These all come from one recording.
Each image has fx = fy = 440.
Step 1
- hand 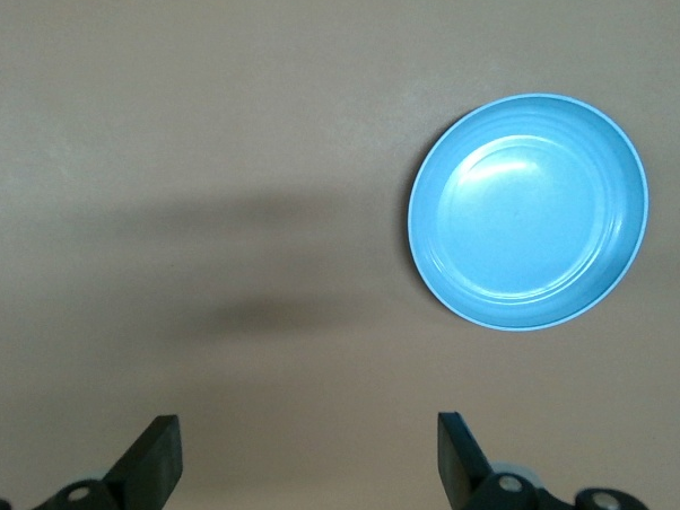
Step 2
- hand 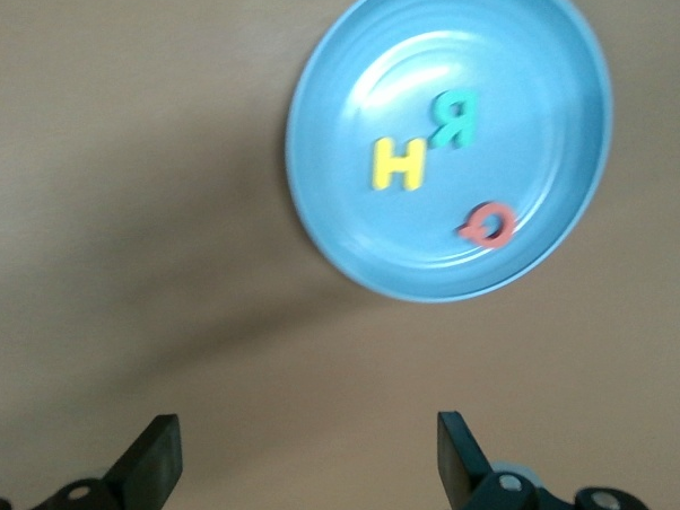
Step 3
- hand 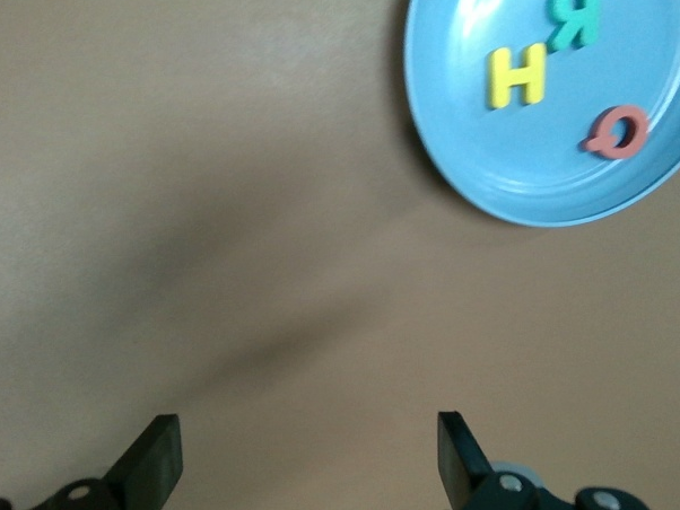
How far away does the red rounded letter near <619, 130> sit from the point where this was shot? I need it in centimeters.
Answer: around 26.9 centimetres
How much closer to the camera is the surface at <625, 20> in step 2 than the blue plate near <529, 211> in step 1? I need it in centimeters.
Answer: 10.7 centimetres
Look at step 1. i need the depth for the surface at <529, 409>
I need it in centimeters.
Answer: around 42.1 centimetres
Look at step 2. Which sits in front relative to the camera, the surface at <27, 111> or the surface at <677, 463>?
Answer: the surface at <27, 111>
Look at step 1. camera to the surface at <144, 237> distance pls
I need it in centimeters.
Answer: around 39.3 centimetres
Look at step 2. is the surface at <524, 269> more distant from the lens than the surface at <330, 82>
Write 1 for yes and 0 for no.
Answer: 1
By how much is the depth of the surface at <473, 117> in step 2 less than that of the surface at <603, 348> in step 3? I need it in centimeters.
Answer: 6.2 centimetres
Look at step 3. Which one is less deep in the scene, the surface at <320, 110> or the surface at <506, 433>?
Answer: the surface at <320, 110>
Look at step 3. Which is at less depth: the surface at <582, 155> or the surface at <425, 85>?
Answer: the surface at <425, 85>
